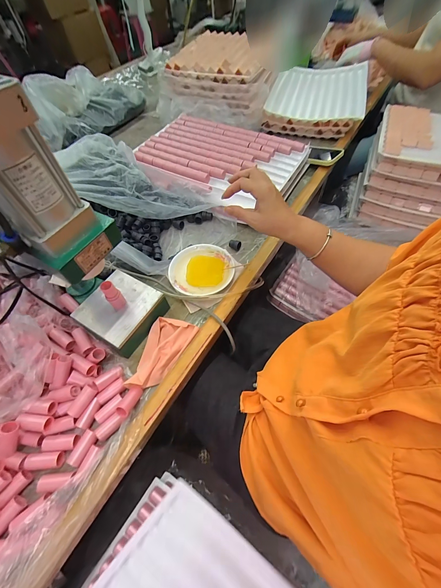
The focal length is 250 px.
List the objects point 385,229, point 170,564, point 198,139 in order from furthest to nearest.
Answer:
point 385,229 → point 198,139 → point 170,564

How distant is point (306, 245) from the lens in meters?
0.406

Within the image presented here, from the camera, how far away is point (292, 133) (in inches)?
34.73

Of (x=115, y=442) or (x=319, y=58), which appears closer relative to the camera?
(x=115, y=442)

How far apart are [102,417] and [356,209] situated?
0.944m

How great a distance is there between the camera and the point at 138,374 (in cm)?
40.7

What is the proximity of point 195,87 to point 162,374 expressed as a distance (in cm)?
88.0

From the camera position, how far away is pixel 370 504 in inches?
7.02

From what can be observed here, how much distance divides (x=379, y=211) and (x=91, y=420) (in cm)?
95.8

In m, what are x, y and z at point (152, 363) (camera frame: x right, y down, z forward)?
(-0.112, 0.115, 0.419)

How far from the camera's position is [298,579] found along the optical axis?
1.509ft

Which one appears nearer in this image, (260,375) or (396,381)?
(396,381)

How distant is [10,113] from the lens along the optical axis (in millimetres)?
210

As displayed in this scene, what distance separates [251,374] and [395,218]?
2.393ft

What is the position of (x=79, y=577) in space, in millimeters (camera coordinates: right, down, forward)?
(-272, 547, 488)

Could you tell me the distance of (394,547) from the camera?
0.162 metres

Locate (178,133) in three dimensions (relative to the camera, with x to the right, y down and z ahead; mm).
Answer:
(-124, -480, 753)

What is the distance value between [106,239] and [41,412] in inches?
11.03

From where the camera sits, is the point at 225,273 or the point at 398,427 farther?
the point at 225,273

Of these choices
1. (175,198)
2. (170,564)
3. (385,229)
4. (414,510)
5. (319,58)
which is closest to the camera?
(414,510)

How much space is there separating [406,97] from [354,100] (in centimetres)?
22.1

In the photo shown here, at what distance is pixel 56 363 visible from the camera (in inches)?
15.58

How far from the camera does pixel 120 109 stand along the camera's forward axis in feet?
3.030
